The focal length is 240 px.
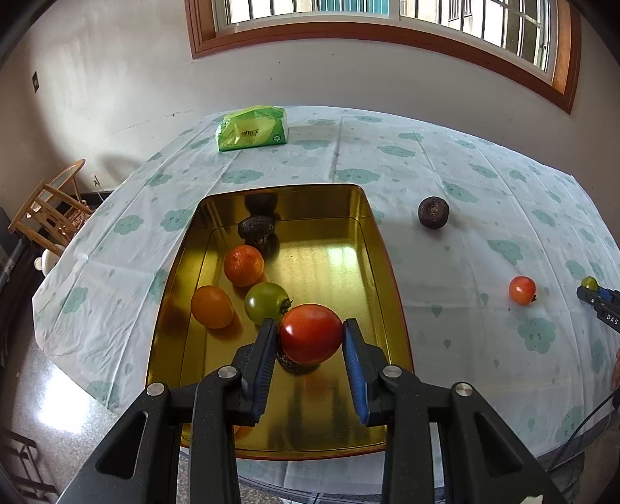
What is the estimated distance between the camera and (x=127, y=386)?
156 mm

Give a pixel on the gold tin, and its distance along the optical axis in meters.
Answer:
[385, 272], 0.183 meters

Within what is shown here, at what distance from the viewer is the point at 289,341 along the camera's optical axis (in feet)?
0.352

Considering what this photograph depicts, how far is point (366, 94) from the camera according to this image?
718 millimetres

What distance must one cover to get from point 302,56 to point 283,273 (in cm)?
82.3

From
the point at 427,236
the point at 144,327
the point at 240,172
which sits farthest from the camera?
the point at 240,172

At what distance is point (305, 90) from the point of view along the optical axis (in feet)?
2.473

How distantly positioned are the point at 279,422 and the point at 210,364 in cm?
7.5

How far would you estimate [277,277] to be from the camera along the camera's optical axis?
234mm

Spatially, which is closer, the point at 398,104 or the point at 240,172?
the point at 240,172

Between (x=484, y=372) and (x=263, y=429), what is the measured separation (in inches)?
7.54

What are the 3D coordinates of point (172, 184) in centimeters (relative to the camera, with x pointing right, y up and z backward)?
(-24.1, 12.1, -36.9)

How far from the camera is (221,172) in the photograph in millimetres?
378

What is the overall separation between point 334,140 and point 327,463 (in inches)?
19.00

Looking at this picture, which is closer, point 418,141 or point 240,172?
point 240,172

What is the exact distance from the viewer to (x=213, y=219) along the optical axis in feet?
0.864

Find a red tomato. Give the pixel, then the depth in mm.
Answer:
(311, 334), 106 mm

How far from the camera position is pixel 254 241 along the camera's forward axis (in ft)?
0.838

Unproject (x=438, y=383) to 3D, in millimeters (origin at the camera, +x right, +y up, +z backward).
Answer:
(105, -105, -157)
